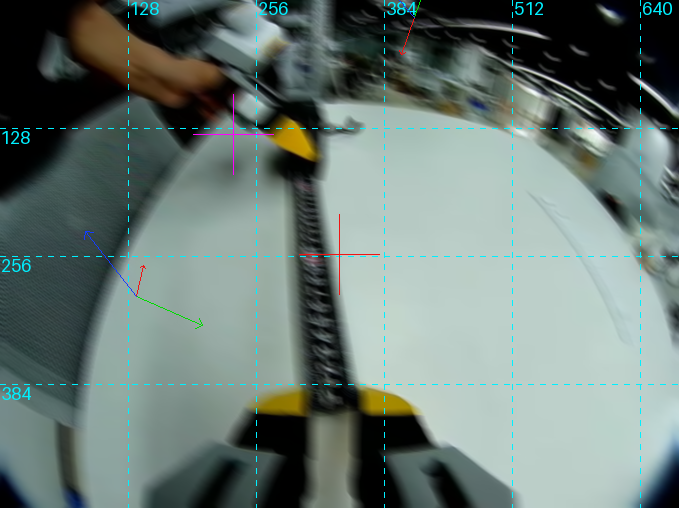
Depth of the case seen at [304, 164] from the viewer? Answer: The distance between the camera and the case seen at [304, 164] comes out to 25.1 centimeters.
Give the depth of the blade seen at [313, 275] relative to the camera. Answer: The depth of the blade seen at [313, 275] is 15.9 centimeters.
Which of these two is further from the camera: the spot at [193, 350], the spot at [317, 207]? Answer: Of the spot at [193, 350] and the spot at [317, 207], the one with the larger depth is the spot at [317, 207].
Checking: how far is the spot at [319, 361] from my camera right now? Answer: Looking through the camera, the spot at [319, 361] is about 11.5 centimeters away.
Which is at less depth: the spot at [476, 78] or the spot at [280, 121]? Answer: Of the spot at [280, 121] and the spot at [476, 78], the one nearer the lens is the spot at [280, 121].
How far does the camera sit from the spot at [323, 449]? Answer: Seen from the camera, the spot at [323, 449] lies at a depth of 9.7 centimeters.
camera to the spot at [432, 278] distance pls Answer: The range from the camera to the spot at [432, 278] is 18.0 centimeters.
